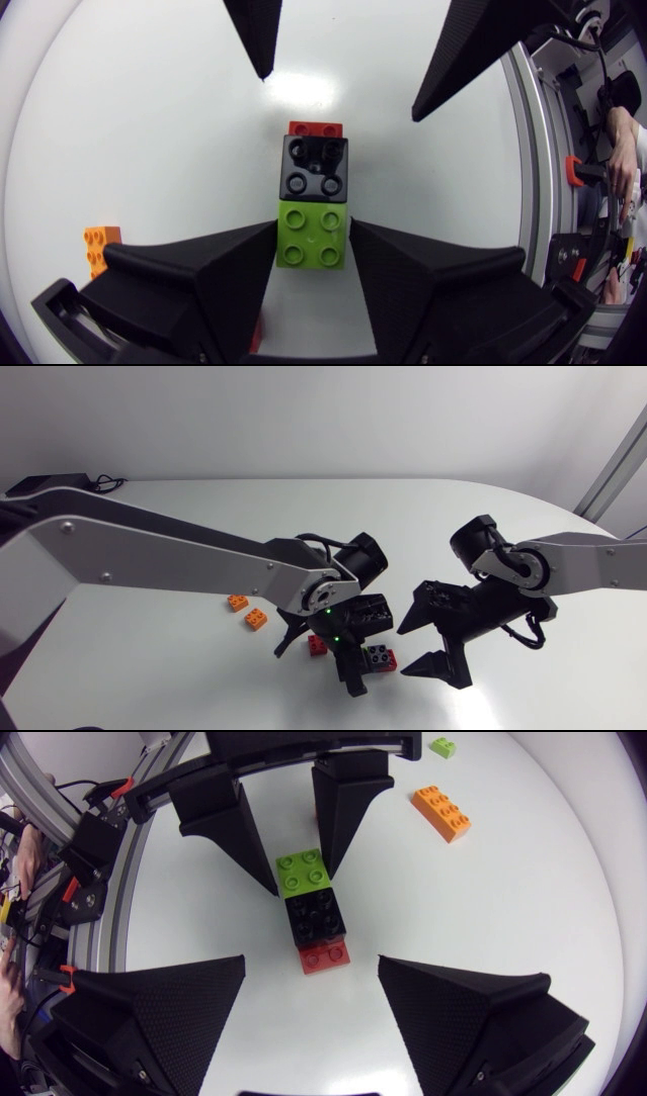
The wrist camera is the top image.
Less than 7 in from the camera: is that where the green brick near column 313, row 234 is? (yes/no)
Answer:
yes
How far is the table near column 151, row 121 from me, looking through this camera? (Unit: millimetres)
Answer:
151
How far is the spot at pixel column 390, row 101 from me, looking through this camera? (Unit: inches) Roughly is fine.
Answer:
6
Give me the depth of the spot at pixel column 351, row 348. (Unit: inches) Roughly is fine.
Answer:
5
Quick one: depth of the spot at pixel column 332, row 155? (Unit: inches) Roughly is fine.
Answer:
4
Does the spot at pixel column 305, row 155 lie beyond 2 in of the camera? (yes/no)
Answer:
yes
